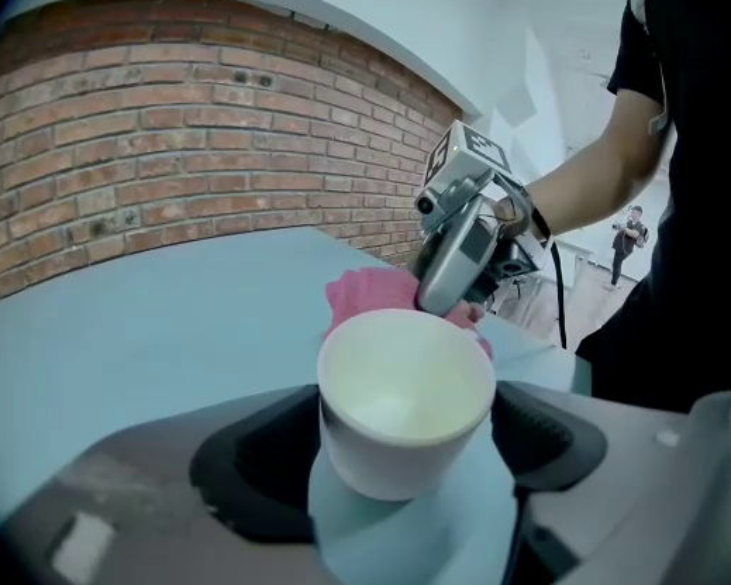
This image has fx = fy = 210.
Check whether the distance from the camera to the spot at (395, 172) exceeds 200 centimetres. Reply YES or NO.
NO
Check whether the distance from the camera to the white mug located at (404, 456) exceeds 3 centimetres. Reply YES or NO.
YES
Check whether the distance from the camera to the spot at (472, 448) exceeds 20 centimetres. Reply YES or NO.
NO
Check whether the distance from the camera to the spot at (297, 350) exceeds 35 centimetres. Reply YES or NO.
NO
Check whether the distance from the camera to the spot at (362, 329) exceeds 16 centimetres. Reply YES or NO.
NO
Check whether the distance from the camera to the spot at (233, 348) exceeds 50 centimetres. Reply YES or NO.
NO
